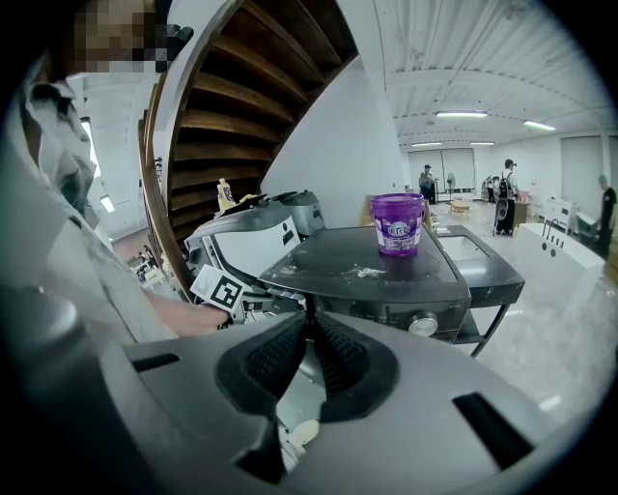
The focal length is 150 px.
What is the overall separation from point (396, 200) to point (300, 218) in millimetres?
1067

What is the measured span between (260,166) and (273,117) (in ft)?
2.64

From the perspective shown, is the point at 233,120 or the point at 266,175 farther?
the point at 266,175

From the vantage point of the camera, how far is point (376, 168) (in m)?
1.40

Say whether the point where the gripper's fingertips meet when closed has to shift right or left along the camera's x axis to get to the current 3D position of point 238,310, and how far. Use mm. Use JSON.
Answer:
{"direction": "left", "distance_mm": 144}

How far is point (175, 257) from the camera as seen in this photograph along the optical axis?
1189 mm

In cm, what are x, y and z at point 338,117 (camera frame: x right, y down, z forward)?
(31.6, -141.5, 131.5)

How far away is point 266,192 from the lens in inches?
81.76

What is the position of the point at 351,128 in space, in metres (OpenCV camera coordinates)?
(0.458, -1.266, 1.317)

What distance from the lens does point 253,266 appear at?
73.7 cm

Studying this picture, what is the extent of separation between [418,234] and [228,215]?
35.72 inches

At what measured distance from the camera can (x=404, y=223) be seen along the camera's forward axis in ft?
1.23

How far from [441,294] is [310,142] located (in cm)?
188.4

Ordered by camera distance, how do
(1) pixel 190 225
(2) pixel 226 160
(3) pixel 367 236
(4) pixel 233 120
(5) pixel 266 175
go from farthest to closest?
1. (5) pixel 266 175
2. (1) pixel 190 225
3. (2) pixel 226 160
4. (4) pixel 233 120
5. (3) pixel 367 236

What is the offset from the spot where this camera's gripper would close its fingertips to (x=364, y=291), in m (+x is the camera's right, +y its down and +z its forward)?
(0.136, 0.062, 0.218)

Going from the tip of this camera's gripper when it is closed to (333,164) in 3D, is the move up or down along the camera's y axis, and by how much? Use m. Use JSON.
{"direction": "up", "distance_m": 0.961}

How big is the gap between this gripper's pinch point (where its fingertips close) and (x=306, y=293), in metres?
0.28

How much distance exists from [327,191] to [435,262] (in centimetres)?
151.6

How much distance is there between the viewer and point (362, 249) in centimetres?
53.1

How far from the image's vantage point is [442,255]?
0.35 meters

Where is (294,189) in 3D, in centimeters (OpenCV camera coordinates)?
(-21.7, -72.7, 186.4)

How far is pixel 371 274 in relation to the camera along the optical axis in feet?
1.25

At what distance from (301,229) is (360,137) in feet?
3.93

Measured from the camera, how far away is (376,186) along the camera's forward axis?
4.815 ft

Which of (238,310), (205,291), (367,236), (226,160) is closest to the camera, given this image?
(205,291)

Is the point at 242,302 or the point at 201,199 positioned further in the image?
the point at 201,199

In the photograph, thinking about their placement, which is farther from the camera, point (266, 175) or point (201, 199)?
point (266, 175)
